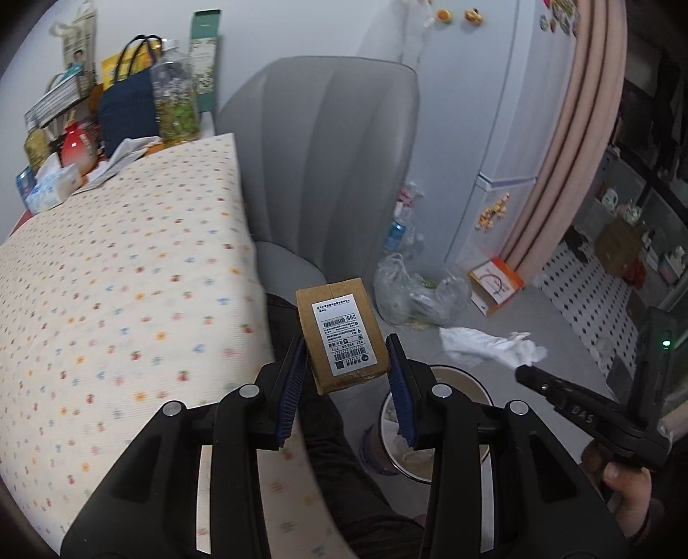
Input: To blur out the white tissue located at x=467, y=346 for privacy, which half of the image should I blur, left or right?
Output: right
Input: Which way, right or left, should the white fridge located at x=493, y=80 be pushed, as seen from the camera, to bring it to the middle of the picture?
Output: left
